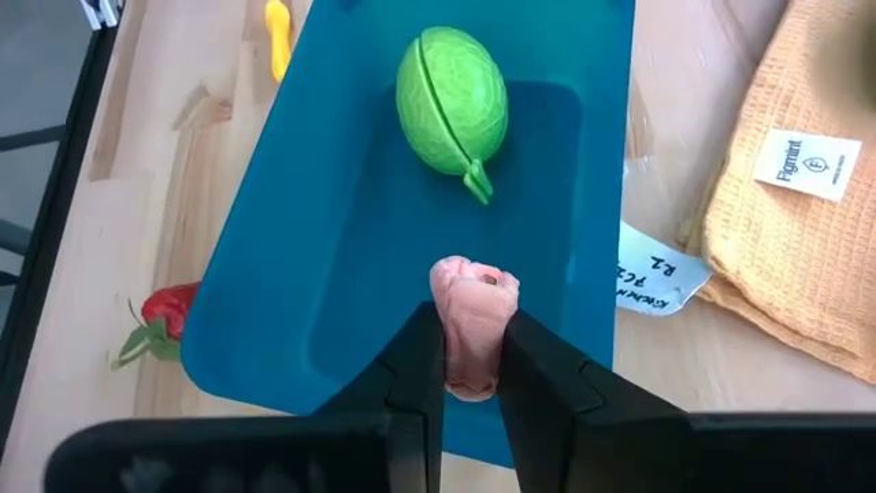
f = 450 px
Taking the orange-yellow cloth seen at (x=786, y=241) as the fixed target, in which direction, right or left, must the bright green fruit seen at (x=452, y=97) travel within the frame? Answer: right
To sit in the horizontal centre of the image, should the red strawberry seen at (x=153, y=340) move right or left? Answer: right
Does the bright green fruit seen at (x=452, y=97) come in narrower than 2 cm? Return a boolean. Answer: false
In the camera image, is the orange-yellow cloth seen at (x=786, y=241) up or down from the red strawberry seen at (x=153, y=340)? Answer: up
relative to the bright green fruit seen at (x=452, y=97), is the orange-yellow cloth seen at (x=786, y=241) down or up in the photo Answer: down
